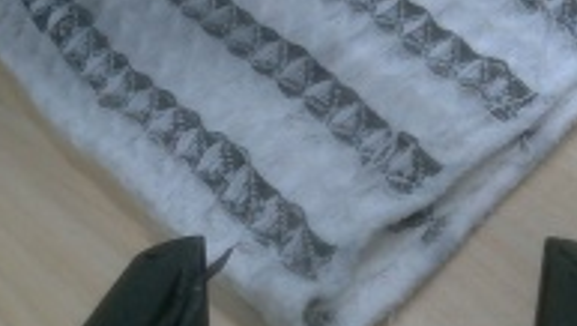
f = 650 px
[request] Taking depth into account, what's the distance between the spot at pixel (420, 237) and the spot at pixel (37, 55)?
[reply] ~116 millimetres
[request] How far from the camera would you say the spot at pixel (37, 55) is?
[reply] ~185 millimetres
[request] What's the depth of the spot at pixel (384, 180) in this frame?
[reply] ~150 millimetres
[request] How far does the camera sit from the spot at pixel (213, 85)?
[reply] ~177 millimetres
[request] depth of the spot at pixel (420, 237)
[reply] ~143 millimetres
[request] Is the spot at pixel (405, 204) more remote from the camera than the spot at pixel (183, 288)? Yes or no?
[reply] yes
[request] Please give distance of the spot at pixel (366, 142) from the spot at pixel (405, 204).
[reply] ~22 millimetres
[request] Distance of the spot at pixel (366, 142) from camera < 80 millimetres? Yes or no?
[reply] no
